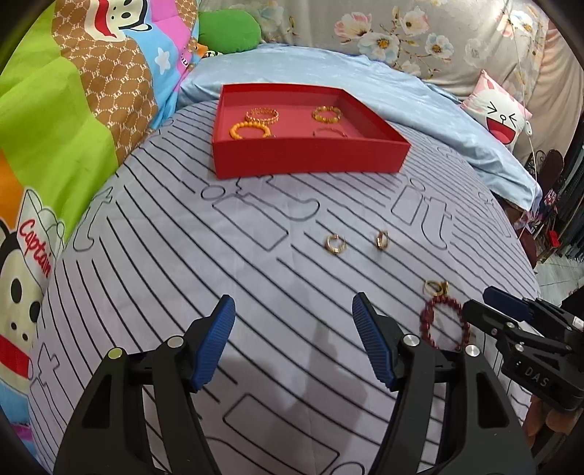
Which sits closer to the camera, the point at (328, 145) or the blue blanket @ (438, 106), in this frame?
point at (328, 145)

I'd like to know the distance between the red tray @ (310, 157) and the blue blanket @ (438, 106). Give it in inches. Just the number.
30

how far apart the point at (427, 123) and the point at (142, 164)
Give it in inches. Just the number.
23

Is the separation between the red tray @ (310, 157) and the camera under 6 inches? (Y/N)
N

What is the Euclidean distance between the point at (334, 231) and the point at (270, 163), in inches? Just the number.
4

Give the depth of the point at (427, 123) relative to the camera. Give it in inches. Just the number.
16

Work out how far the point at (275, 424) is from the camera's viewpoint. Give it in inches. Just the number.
4

